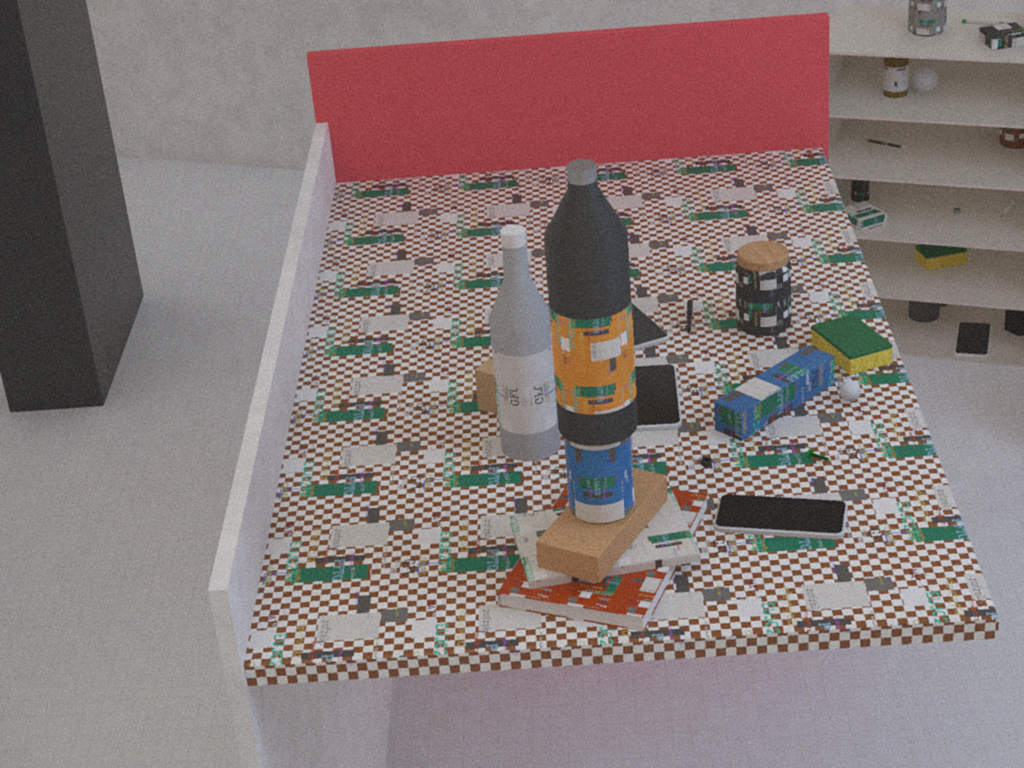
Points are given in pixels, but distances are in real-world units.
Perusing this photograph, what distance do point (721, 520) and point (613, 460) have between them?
201 millimetres

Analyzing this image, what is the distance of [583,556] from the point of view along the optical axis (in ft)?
6.776

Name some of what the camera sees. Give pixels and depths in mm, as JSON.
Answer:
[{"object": "sponge", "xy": [852, 344], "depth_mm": 2493}, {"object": "can", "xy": [600, 481], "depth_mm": 2076}]

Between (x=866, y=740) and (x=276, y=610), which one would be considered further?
(x=866, y=740)

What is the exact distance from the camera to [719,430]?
2.381m

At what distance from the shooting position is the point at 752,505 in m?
2.220

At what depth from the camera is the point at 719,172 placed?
307.9cm

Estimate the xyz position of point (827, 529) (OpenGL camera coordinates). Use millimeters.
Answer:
(362, -167, -2166)

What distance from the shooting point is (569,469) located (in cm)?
209.3

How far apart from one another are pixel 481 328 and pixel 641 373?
0.906 feet

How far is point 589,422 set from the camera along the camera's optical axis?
6.667 feet

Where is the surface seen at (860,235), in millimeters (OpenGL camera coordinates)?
(794, 337, -4297)

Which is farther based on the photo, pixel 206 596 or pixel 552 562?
pixel 206 596

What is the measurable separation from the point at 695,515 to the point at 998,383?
225.8 cm

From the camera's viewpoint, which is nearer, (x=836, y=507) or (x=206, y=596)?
(x=836, y=507)

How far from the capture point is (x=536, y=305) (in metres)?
2.271

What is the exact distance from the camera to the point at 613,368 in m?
2.003

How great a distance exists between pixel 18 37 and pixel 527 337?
2.173 m
